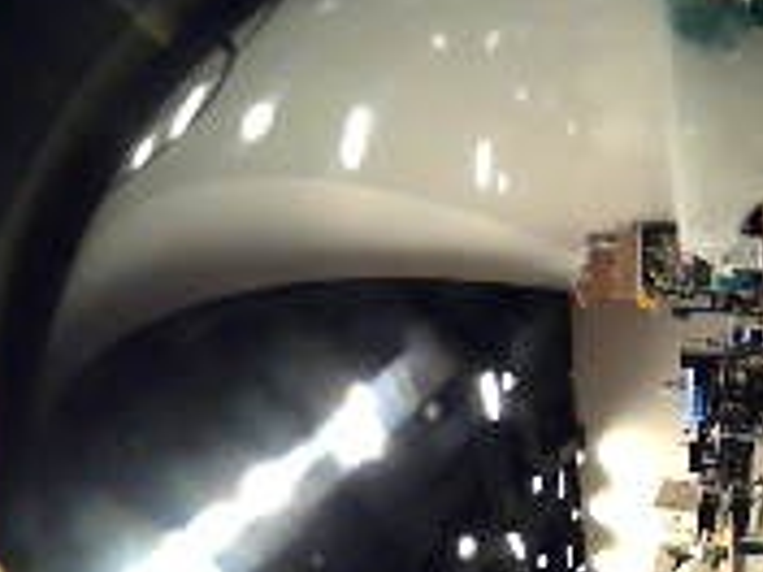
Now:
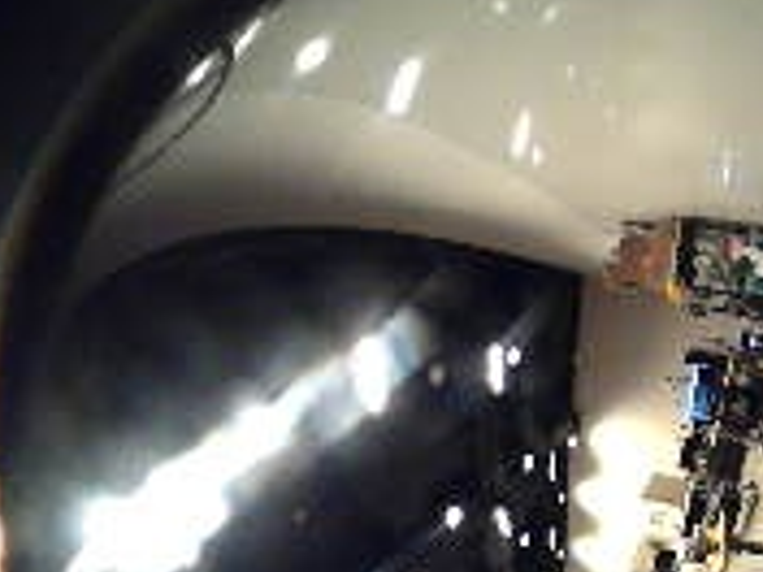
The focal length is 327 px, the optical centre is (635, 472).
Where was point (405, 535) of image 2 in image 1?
[420, 569]
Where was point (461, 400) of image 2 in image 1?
[460, 433]
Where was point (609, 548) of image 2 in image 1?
[628, 559]
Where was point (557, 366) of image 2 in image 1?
[556, 385]
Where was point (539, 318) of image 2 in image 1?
[534, 339]
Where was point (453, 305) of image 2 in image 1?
[441, 340]
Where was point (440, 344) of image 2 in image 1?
[432, 379]
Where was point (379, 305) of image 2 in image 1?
[368, 349]
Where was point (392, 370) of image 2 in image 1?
[388, 411]
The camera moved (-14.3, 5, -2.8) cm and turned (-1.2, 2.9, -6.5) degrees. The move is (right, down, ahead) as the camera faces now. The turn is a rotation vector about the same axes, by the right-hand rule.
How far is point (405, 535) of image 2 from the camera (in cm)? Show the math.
Same point in image 1: (420, 569)
Lens distortion: too large to triangulate
Depth by eye: about 303.5 cm
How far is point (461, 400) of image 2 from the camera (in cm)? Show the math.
Same point in image 1: (460, 433)
Lens distortion: too large to triangulate
Depth by eye: about 348.8 cm
